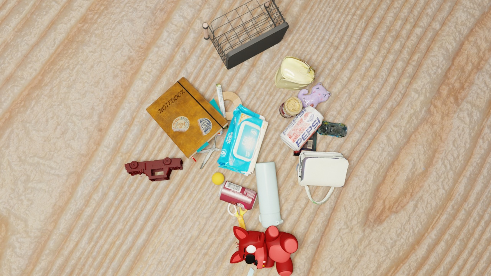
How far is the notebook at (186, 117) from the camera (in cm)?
109.2
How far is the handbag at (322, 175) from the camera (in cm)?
114.6
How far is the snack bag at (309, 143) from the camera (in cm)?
116.4
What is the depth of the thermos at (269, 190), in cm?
112.3
